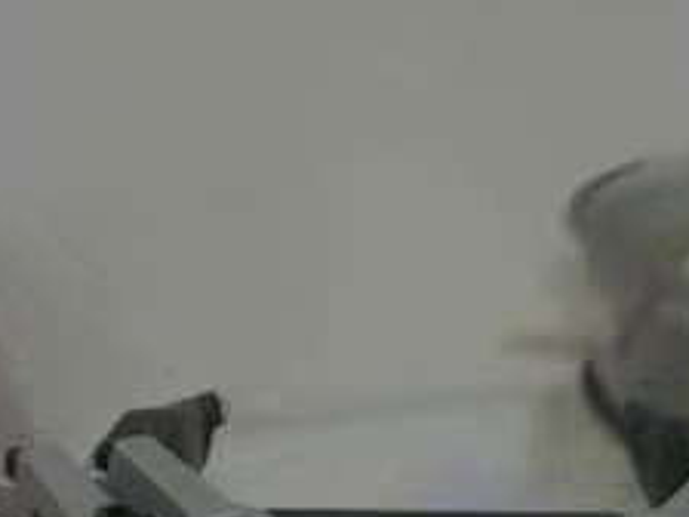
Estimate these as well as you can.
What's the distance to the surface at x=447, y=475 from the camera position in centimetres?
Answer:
Measured from the camera, the surface at x=447, y=475 is 67.9 cm away.
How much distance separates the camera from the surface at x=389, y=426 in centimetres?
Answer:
The surface at x=389, y=426 sits 75.9 cm from the camera.
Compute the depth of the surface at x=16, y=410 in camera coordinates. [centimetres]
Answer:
Looking through the camera, the surface at x=16, y=410 is about 83.0 cm away.
